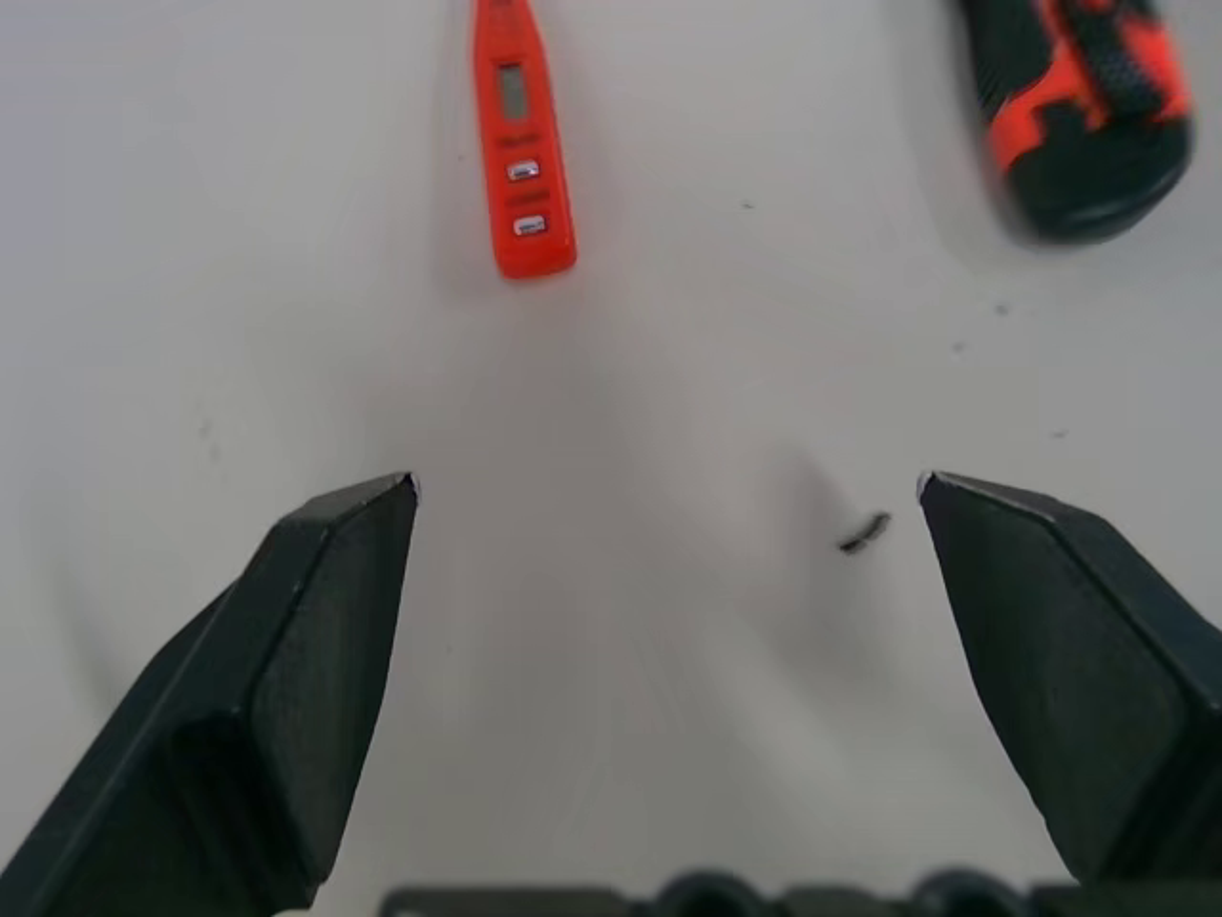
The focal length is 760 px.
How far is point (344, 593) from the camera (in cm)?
7.5
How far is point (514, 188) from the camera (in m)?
0.157
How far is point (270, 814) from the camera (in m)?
0.063
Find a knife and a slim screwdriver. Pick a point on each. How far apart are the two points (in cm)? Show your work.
Knife: at (1081, 106), depth: about 14.9 cm
Slim screwdriver: at (514, 144), depth: about 15.9 cm
Difference across the image: about 11.5 cm
Depth difference = 15.9 - 14.9 = 1.0 cm
Total distance = sqrt(difference across the image^2 + depth difference^2) = sqrt(11.5^2 + 1.0^2) = 11.5 cm
